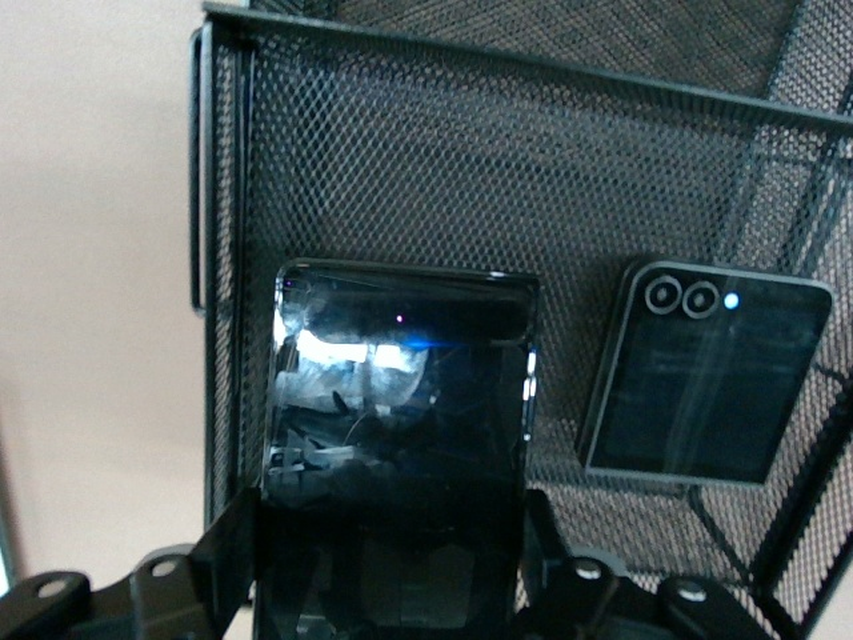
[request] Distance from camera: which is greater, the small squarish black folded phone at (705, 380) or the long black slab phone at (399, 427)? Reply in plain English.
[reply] Between the small squarish black folded phone at (705, 380) and the long black slab phone at (399, 427), the more distant from the lens is the small squarish black folded phone.
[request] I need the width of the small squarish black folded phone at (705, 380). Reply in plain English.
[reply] To fit around the small squarish black folded phone at (705, 380), the fingers should spread 7.3 centimetres.
